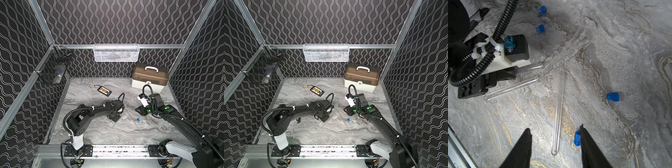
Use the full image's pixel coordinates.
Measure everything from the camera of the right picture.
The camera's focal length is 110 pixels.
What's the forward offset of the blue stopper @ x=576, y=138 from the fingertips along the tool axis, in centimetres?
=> 7.5 centimetres or so.
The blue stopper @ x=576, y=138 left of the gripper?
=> No.
